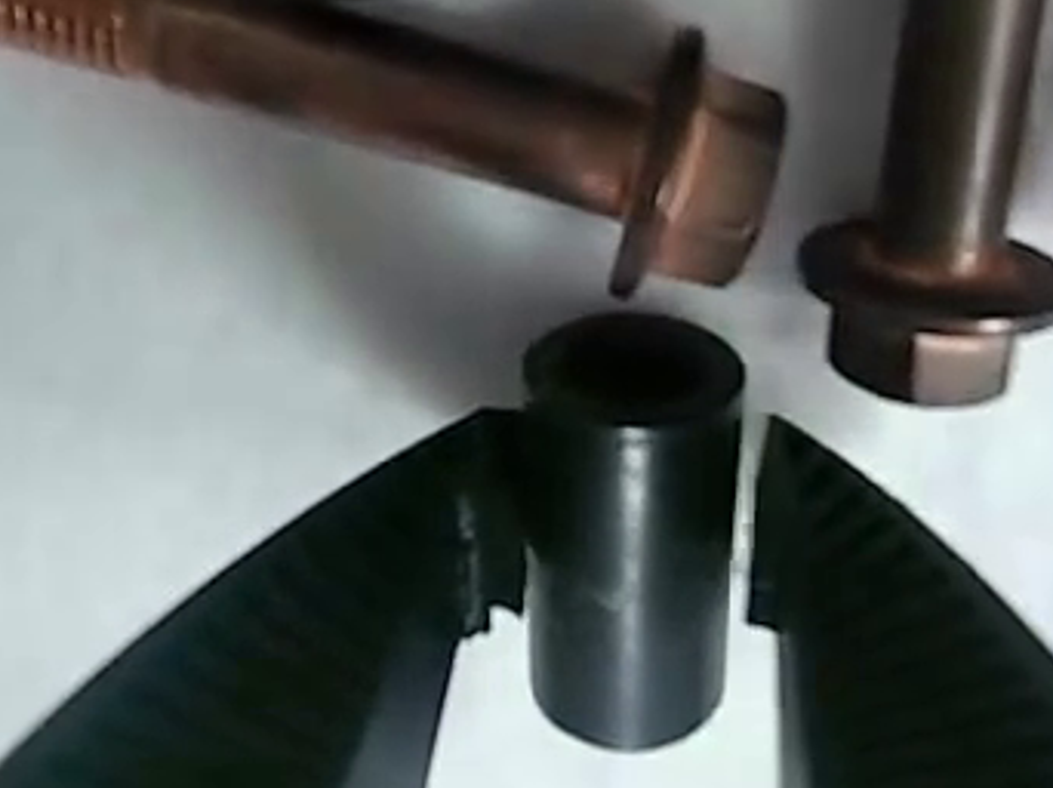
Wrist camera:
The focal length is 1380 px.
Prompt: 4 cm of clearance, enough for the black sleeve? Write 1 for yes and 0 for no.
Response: 1

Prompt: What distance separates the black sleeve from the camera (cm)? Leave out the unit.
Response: 11.3

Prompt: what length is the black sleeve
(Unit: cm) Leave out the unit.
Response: 3.7

